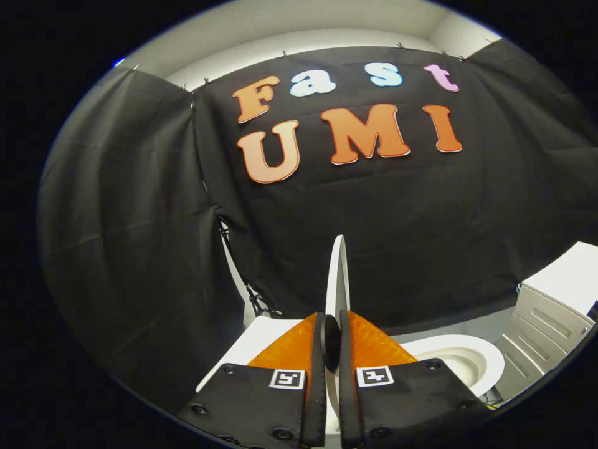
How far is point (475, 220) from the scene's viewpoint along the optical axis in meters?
0.89

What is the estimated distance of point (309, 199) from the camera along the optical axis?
1152mm

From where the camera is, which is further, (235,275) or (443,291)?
(235,275)

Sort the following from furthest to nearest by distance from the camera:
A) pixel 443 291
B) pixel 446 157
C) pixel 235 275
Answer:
pixel 235 275
pixel 443 291
pixel 446 157

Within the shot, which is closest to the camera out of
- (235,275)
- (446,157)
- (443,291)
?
(446,157)

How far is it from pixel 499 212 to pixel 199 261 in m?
1.93

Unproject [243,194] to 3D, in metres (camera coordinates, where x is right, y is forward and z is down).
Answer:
(-0.372, 1.293, -0.224)

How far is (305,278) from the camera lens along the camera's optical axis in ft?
4.42

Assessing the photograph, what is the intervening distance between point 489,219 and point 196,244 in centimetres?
183.7

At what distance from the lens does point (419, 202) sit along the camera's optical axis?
0.98 meters

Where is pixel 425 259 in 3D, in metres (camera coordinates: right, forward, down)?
(0.786, 1.060, 0.256)

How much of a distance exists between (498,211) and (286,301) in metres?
1.76

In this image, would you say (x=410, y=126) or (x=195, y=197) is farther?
(x=195, y=197)

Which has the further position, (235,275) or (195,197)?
(235,275)

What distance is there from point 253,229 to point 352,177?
2.494 feet

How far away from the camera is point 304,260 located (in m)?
1.29

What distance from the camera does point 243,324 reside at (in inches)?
52.39

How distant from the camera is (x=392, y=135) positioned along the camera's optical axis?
35.78 inches

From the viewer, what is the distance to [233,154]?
120.7 centimetres

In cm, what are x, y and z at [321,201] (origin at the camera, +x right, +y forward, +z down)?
(12.8, 113.6, -15.3)

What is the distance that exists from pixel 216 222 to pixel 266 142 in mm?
681

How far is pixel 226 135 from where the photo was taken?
1.17 metres

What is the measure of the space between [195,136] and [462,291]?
2320mm
